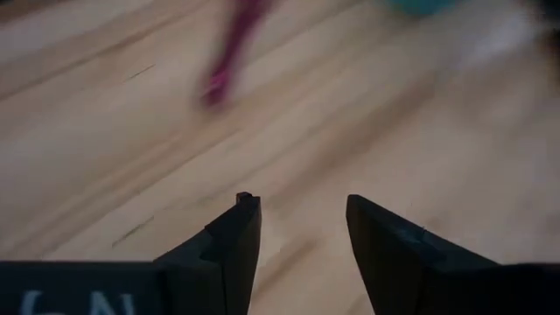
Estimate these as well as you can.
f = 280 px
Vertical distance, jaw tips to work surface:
16 cm
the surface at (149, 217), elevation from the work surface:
0 cm
